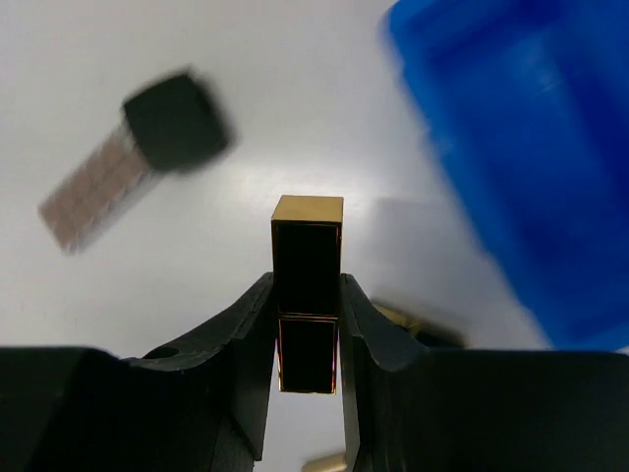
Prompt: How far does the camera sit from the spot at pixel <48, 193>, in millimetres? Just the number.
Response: 348

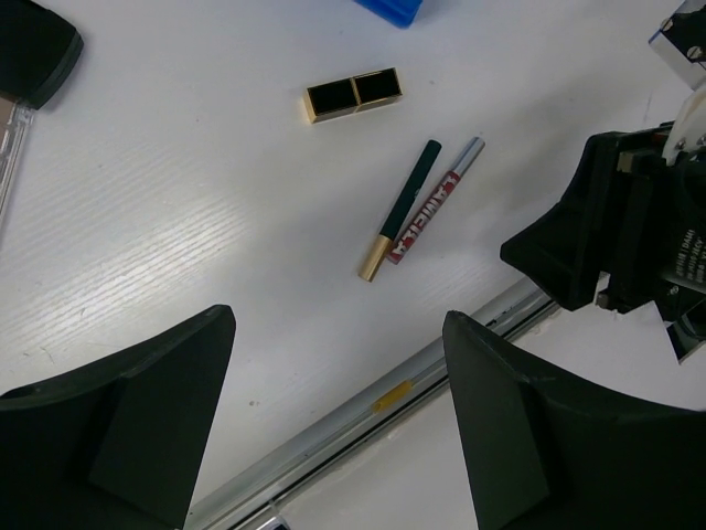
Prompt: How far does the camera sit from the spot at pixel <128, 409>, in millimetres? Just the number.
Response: 83

